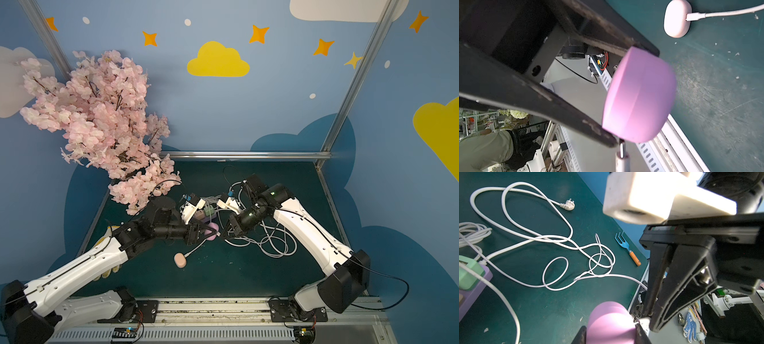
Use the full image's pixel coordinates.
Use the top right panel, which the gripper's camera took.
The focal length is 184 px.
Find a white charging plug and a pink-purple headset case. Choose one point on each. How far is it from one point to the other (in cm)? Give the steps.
White charging plug: at (623, 167), depth ~ 8.7 cm
Pink-purple headset case: at (638, 99), depth ~ 7.1 cm
Gap in the image plane ~ 3.1 cm
Depth gap = 8.7 - 7.1 = 1.6 cm
Straight-line distance = sqrt(gap in the image plane**2 + depth gap**2) = sqrt(3.1**2 + 1.6**2) = 3.5 cm
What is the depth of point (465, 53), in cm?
7.4
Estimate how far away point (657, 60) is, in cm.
7.7
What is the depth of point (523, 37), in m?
0.11
